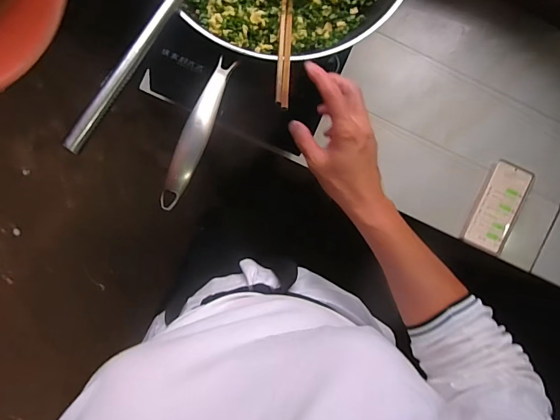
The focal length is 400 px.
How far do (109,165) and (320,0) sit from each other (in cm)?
108.7

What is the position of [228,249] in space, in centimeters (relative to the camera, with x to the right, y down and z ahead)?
(-16.3, 12.6, 124.5)

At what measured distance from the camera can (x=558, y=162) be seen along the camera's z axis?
2.523 ft

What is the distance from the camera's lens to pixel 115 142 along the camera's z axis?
1409 mm

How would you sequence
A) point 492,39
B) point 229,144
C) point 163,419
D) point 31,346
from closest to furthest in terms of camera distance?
1. point 163,419
2. point 492,39
3. point 229,144
4. point 31,346

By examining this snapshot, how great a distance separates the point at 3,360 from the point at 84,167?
0.73 meters

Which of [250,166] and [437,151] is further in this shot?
[250,166]

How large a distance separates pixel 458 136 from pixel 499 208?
0.504ft

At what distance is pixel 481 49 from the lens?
2.457 ft

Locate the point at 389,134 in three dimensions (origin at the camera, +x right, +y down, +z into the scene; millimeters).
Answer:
(205, -141, 757)

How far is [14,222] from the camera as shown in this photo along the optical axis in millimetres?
1324

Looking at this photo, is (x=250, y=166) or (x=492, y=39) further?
(x=250, y=166)

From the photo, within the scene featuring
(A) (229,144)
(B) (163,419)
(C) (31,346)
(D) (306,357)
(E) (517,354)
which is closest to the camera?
(B) (163,419)

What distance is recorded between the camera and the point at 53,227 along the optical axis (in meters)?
1.38

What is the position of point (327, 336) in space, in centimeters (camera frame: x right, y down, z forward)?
(3.5, 9.6, 29.8)

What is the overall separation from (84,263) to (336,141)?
1.31m

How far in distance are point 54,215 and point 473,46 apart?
4.411ft

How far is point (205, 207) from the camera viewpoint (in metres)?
1.26

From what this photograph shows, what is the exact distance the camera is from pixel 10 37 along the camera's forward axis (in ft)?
1.11

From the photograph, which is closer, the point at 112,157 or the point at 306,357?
the point at 306,357

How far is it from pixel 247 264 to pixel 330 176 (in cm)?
16.5

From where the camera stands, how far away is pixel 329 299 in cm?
48.4

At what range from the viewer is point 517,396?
33.5cm
